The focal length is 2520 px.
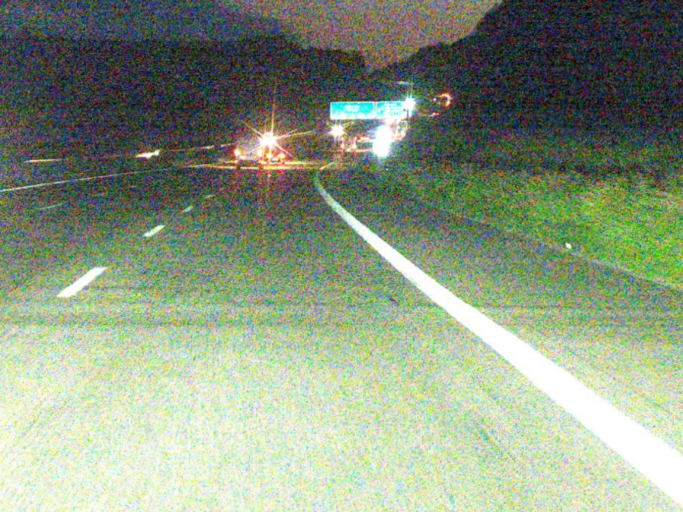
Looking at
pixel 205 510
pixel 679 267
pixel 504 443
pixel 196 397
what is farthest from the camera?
pixel 679 267

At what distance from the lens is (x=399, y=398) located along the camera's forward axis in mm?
15763

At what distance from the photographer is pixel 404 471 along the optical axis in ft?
39.7

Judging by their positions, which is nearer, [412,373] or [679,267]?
[412,373]

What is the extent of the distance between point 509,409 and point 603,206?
2564 cm

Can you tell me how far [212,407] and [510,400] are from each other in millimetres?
1966

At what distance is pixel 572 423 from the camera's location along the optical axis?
14403 millimetres

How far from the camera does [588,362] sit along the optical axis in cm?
1855

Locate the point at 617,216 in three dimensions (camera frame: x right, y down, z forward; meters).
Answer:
(4.30, -0.62, 39.42)

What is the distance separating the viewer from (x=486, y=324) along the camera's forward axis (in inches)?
889

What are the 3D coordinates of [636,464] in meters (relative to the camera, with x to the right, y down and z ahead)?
(1.47, 1.03, 12.62)

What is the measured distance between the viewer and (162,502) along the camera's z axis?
11.0 metres

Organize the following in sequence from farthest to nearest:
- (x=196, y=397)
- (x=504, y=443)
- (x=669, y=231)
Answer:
(x=669, y=231), (x=196, y=397), (x=504, y=443)

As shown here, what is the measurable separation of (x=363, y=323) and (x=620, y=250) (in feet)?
50.2

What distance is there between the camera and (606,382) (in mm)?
17138

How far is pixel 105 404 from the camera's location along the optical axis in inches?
590

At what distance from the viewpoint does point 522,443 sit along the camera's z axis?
1340 cm

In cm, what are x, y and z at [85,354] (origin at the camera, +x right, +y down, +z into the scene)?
(-186, 71, 1830)

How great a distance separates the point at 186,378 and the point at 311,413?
7.38 feet

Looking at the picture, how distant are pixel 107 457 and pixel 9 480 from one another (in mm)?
996

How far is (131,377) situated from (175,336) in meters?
3.53

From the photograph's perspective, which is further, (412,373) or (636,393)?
(412,373)

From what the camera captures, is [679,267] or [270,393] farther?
[679,267]
